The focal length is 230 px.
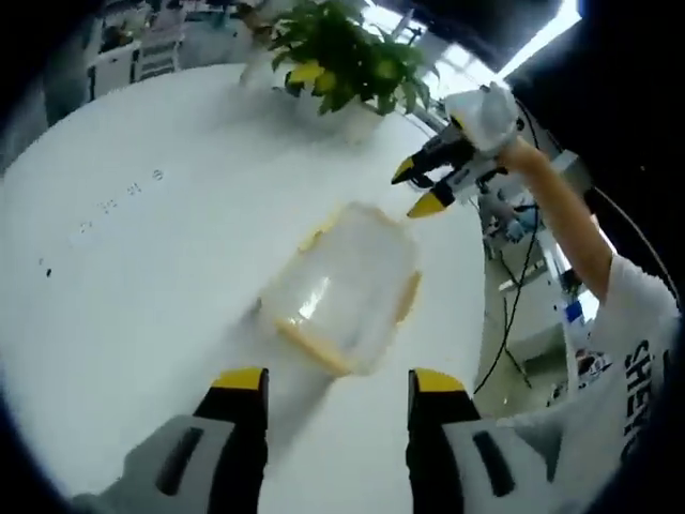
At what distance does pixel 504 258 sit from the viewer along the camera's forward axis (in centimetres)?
296.4

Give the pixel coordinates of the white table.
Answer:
[128,268]

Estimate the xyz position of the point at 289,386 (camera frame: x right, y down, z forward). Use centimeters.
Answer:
(-4.7, 11.4, 18.9)

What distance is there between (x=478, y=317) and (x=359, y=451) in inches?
14.16

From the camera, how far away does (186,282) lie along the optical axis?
18.8 centimetres

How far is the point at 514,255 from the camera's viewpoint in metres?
2.824

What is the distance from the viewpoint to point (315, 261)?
27.4 cm

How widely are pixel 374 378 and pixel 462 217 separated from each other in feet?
1.893

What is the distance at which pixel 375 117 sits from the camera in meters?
0.386

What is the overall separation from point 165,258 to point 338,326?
0.672 feet

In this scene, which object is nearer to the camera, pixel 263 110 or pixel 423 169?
pixel 423 169

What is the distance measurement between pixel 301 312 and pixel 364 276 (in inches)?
4.11

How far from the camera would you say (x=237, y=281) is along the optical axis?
0.216 meters

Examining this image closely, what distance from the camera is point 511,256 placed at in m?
2.873

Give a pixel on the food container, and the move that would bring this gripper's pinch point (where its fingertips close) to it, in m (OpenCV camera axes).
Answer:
[340, 287], offset (0.005, -0.024, 0.150)

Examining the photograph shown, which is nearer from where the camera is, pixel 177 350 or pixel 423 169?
pixel 177 350

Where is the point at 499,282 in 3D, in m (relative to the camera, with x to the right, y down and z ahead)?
(2.244, 0.227, 2.569)

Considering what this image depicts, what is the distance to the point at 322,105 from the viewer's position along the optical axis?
1.112 ft

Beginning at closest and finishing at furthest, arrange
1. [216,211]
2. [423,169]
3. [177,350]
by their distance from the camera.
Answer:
[177,350]
[216,211]
[423,169]
